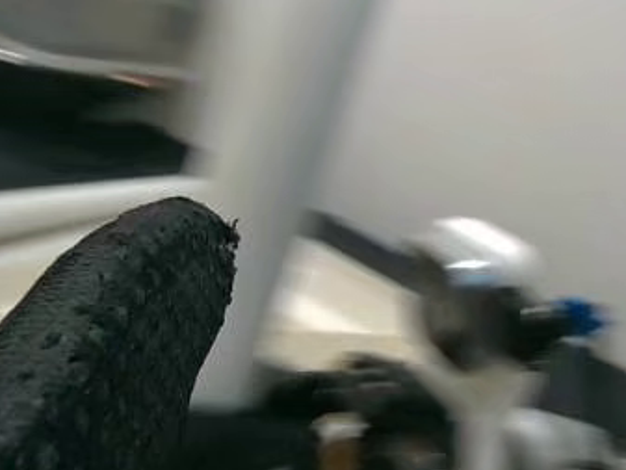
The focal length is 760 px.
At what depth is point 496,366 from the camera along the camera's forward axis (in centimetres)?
24.5

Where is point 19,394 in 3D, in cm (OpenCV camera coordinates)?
(-2.3, 1.3, 6.4)

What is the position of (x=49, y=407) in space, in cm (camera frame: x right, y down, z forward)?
(-2.1, 1.4, 6.4)

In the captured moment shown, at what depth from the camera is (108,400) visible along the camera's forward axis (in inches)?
2.78

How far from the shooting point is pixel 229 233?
10.6cm

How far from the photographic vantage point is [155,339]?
0.259 ft

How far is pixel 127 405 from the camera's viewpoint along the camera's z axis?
73 millimetres

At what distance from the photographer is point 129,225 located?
0.289 feet

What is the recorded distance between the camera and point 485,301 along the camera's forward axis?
0.24m

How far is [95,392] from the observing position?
0.07m

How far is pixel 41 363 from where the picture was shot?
0.07 m

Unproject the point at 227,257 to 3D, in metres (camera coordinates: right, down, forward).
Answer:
(-0.011, 0.003, 0.104)
